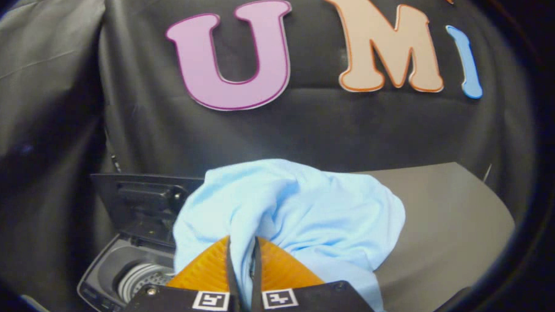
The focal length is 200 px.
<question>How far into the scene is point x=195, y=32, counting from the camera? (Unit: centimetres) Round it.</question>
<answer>36cm</answer>
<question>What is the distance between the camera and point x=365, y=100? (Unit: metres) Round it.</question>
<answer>0.41m</answer>
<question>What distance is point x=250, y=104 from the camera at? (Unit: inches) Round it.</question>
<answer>18in</answer>
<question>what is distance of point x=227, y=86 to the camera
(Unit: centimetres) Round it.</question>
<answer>43cm</answer>
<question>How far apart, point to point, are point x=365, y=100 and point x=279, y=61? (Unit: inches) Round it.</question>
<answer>8in</answer>
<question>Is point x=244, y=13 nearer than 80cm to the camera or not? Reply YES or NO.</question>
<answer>YES</answer>
